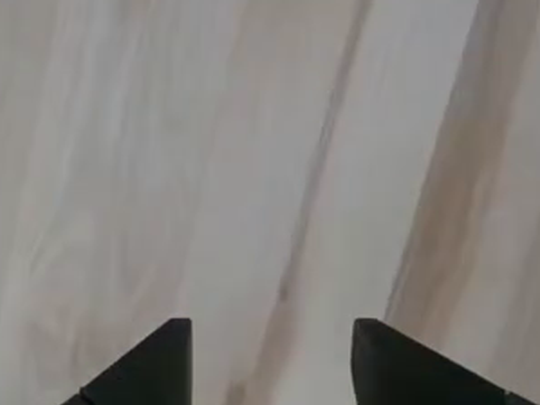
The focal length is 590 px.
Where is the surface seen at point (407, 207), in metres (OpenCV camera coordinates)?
(0.057, 0.002, 0.252)

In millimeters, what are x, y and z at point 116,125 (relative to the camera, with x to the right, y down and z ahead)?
(-74, -36, 277)

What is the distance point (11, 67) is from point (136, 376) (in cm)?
25.6

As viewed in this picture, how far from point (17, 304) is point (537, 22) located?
0.270 meters

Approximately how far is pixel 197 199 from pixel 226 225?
0.018m

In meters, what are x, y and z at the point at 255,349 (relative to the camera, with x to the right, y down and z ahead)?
(-0.007, 0.068, 0.267)

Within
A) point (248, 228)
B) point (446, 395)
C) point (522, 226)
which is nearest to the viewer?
point (446, 395)

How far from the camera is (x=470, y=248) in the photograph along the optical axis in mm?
247

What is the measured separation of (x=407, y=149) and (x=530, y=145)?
0.047m

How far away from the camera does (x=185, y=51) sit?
270 millimetres

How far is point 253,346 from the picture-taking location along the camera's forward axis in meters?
0.267

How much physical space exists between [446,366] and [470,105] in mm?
181

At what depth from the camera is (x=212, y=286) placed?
0.887 feet

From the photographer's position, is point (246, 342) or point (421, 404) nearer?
point (421, 404)

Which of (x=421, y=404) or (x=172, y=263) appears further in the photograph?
(x=172, y=263)

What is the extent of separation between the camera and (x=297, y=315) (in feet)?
0.860

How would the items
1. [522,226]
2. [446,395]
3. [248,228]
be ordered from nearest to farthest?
1. [446,395]
2. [522,226]
3. [248,228]

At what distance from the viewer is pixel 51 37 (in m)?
0.283

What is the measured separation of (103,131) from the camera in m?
0.279

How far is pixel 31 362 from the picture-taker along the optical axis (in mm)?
292

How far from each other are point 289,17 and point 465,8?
0.070 metres

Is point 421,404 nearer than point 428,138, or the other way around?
point 421,404

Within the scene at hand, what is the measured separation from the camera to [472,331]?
247mm
